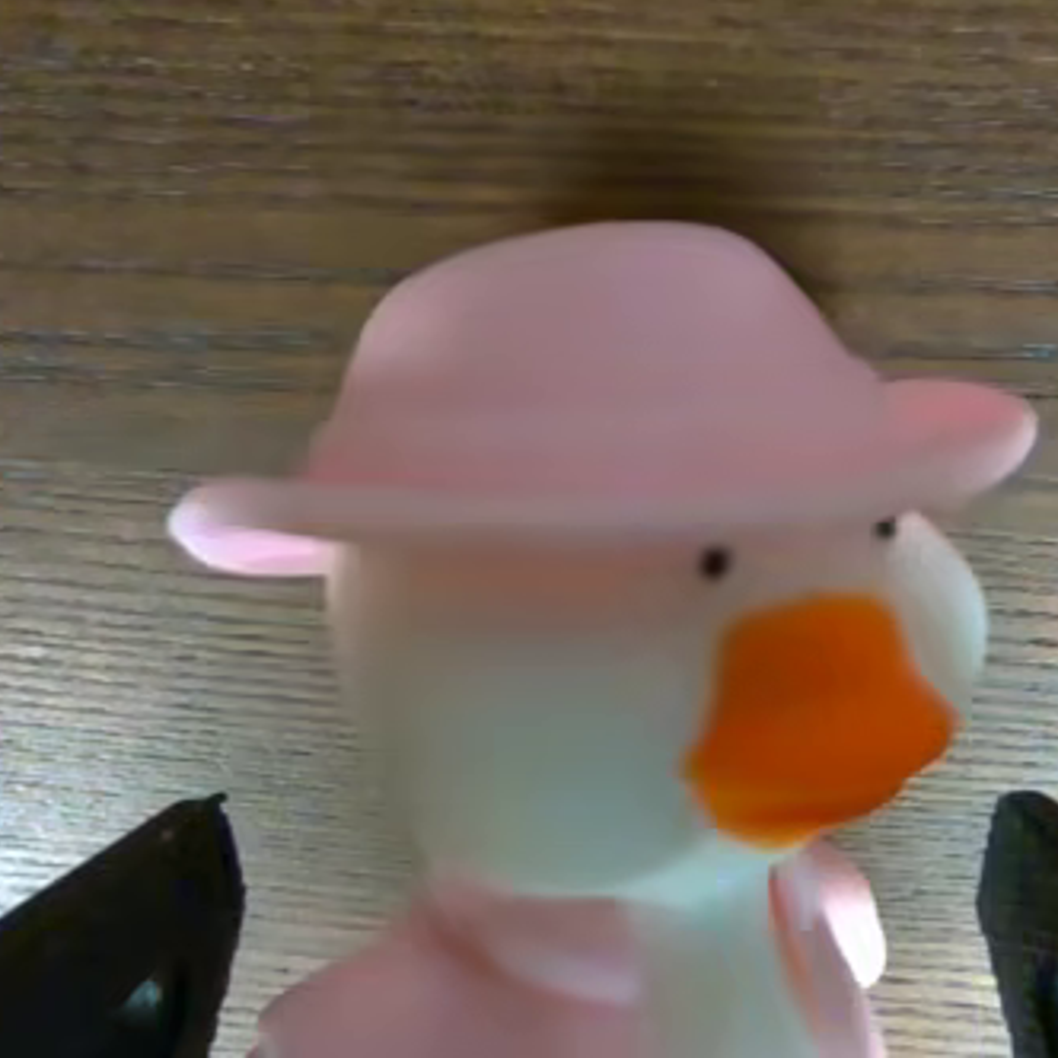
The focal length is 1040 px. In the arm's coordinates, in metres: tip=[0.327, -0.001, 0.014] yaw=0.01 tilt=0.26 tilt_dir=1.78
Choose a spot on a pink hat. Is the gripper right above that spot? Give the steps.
Pink hat: pixel (603, 387)
Going straight down, the gripper lands at: (609, 852)
Gap right in the image ≈ -0.002 m
Gap up in the image ≈ 0.043 m
Image right, in the arm's axes = (cos(yaw), sin(yaw)) = (cos(0.01), sin(0.01)) = (1.000, 0.010)
Image up, in the arm's axes = (-sin(yaw), cos(yaw)) = (-0.010, 1.000)
Move = gap right × image right + gap up × image up = -0.002 × (1.000, 0.010) + 0.043 × (-0.010, 1.000) = (-0.002, 0.043) m
New position = tip + move = (0.327, -0.001) + (-0.002, 0.043) = (0.325, 0.042) m
Distance to move = √((-0.002)² + 0.043²) = 0.043 m
Lined up (within 0.02 m)? 0.043 ≥ 0.02, so no
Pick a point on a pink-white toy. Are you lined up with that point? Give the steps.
Pink-white toy: pixel (654, 597)
Going straight down, the gripper lands at: (609, 852)
Gap right in the image ≈ 0.003 m
Gap up in the image ≈ 0.030 m
Image right, in the arm's axes = (cos(yaw), sin(yaw)) = (cos(0.01), sin(0.01)) = (1.000, 0.010)
Image up, in the arm's axes = (-sin(yaw), cos(yaw)) = (-0.010, 1.000)
Move = gap right × image right + gap up × image up = 0.003 × (1.000, 0.010) + 0.030 × (-0.010, 1.000) = (0.003, 0.030) m
New position = tip + move = (0.327, -0.001) + (0.003, 0.030) = (0.330, 0.029) m
Distance to move = √(0.003² + 0.030²) = 0.030 m
Lined up (within 0.02 m)? 0.030 ≥ 0.02, so no
